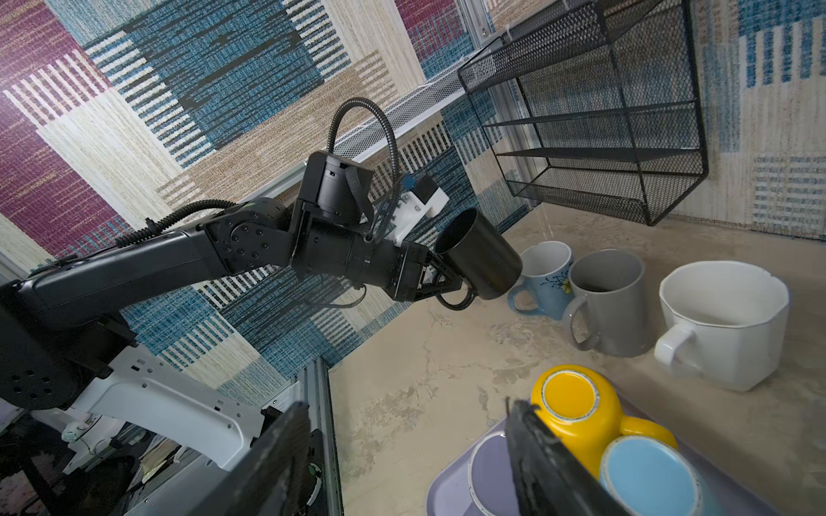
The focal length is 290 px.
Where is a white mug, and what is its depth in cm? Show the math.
Pixel: (724, 302)
Edge pixels: (710, 381), (730, 261)
Size in the image = sqrt((730 - 710)^2 + (381 - 261)^2) = 122 px
Real size ≈ 11.7 cm
Distance from the camera = focal length * real size / size in the image = 290 * 11.7 / 122 = 27.8 cm
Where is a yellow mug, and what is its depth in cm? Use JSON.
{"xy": [574, 398], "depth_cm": 28.2}
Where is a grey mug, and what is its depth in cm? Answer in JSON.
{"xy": [606, 274], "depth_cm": 39.6}
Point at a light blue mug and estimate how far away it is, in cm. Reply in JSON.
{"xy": [546, 259], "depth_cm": 48.0}
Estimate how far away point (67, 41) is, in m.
0.47
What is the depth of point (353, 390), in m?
0.61
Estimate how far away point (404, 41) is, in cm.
64.0
